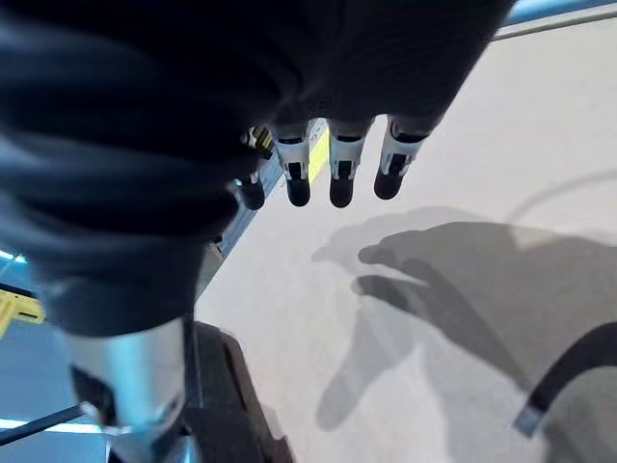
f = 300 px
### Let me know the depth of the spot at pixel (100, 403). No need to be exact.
around 7cm

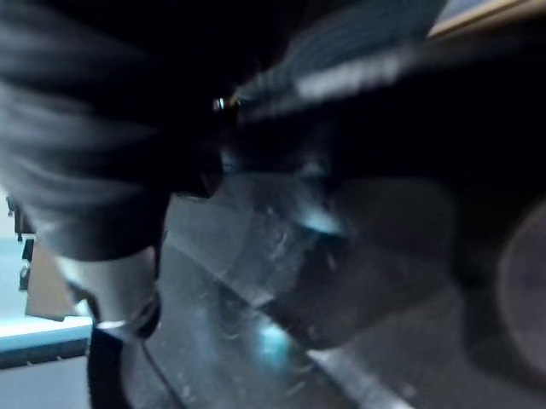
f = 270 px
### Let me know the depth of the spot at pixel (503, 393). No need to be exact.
around 15cm

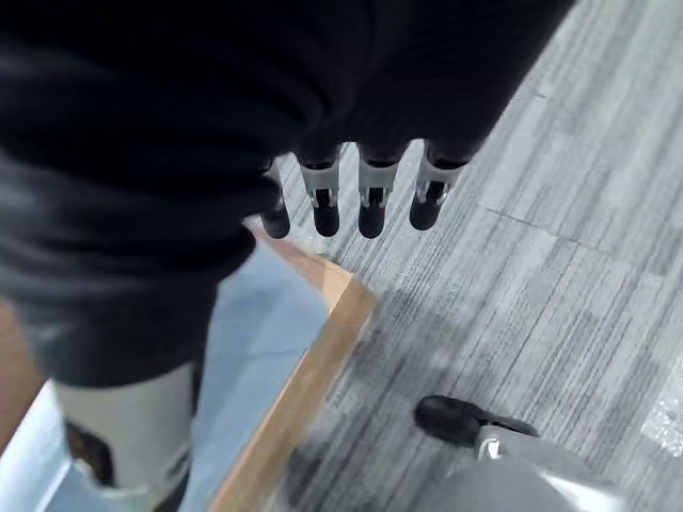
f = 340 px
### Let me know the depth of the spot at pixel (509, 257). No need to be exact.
around 59cm

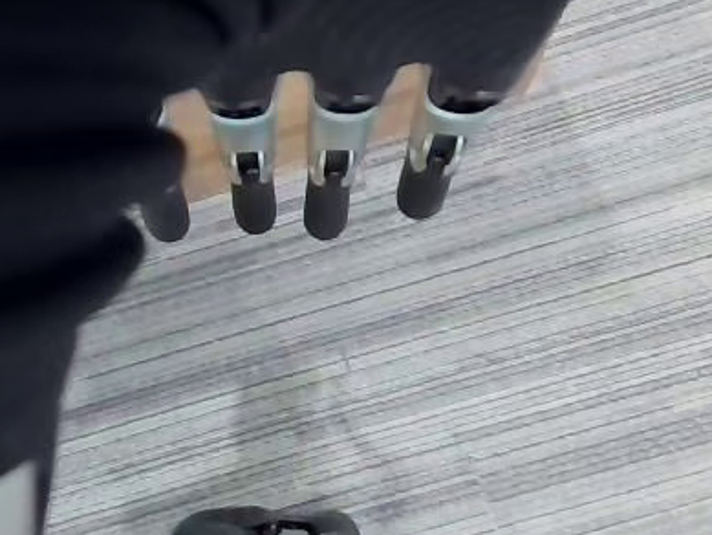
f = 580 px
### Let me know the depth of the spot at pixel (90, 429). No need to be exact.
around 58cm

